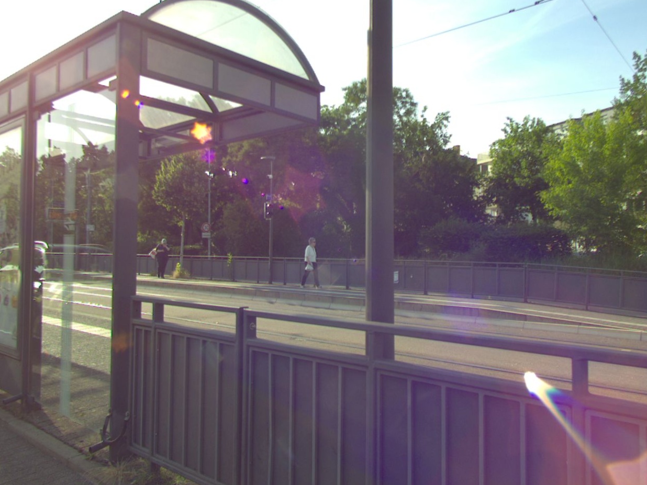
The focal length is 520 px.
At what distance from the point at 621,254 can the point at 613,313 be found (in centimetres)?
1113

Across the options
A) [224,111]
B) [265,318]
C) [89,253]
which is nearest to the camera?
[224,111]

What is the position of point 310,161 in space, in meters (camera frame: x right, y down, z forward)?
(-0.76, -4.42, 29.25)

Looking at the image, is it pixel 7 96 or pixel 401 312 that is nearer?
pixel 7 96

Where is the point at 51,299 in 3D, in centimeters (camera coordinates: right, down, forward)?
(-860, 173, 1639)

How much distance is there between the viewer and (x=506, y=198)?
98.5ft

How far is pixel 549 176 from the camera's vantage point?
24.7 m

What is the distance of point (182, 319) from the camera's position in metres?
11.6

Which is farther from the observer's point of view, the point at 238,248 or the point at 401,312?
the point at 238,248

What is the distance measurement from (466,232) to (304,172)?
929 cm

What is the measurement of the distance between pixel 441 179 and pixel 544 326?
77.7 feet

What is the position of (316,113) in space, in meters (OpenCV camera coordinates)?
(-0.06, -1.06, 4.37)

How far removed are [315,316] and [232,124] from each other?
25.2ft

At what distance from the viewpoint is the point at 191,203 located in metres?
21.3

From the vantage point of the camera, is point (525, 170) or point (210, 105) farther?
point (525, 170)

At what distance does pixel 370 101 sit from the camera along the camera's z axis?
1.89m

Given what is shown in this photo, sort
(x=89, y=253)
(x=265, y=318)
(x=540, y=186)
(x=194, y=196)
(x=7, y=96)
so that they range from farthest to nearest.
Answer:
(x=89, y=253), (x=540, y=186), (x=194, y=196), (x=265, y=318), (x=7, y=96)

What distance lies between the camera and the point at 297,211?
34.9 m

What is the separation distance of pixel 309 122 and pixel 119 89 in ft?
5.87

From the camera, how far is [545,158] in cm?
3008

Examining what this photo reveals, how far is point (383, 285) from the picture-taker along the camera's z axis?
52.5 ft

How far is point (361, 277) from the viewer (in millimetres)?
16493

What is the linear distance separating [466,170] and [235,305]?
77.4 ft
